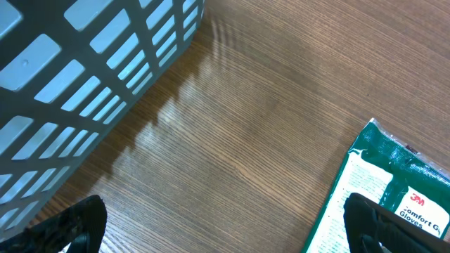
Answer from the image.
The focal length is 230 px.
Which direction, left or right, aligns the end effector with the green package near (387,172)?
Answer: right
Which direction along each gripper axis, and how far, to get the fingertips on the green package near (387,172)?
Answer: Right 18.3 centimeters, down 8.7 centimeters, forward 13.7 centimeters
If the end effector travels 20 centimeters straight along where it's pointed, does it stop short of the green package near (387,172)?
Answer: Nope
